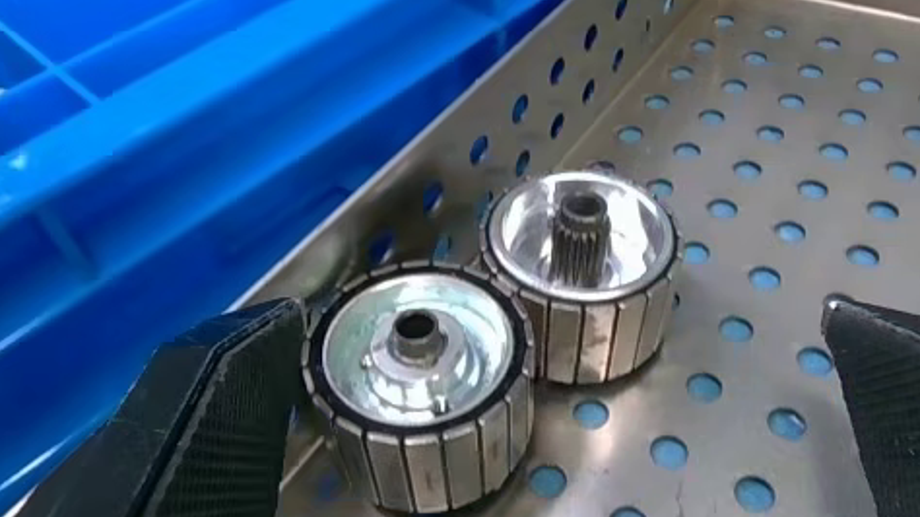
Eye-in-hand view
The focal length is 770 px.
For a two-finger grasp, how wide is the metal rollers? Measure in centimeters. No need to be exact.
3cm.
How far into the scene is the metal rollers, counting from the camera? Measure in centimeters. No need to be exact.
12cm.
